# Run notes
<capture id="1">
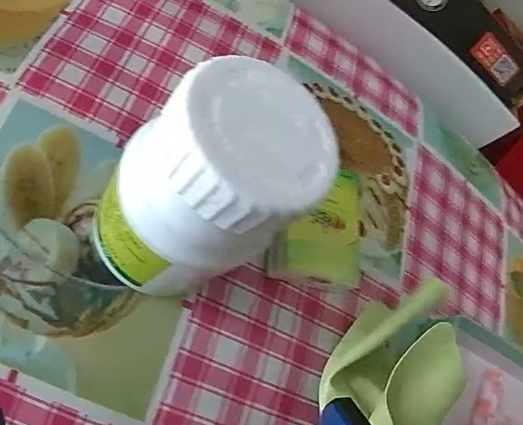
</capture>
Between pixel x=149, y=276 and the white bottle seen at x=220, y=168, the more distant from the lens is pixel x=149, y=276.
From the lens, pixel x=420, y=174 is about 32.0 centimetres away.
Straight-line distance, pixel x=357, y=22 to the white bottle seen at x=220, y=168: 31.8 centimetres.
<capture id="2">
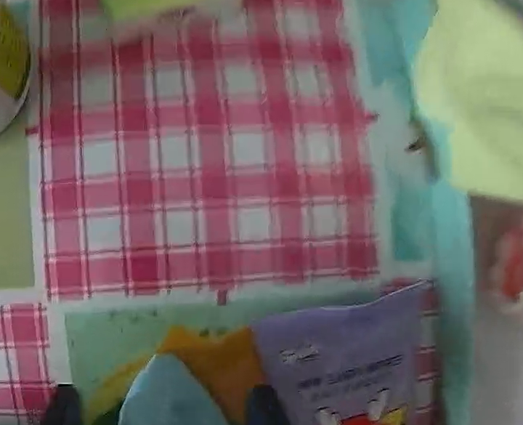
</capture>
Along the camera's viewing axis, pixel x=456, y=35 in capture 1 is 36.2 centimetres out.
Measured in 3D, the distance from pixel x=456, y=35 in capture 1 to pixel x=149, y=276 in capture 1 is 35.7 centimetres.
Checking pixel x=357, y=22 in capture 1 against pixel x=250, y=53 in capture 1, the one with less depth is pixel x=250, y=53 in capture 1.
